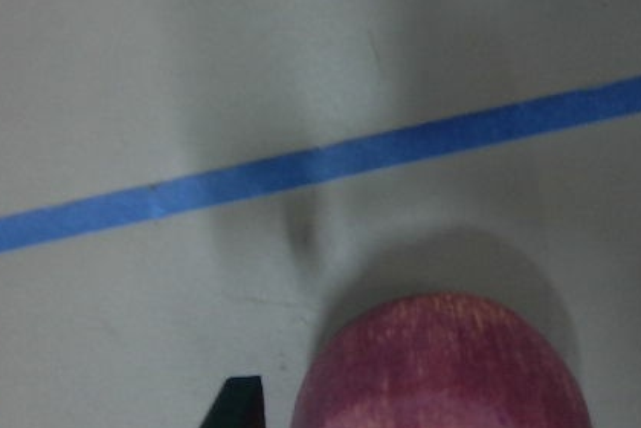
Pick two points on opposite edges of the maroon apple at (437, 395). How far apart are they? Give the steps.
Physical size ≈ 6.6 cm
Edge pixels: (299, 395), (580, 395)
Size in pixels = 580 − 299 = 281 px
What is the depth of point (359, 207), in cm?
19.2
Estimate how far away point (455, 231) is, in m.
0.19
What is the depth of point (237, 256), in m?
0.19
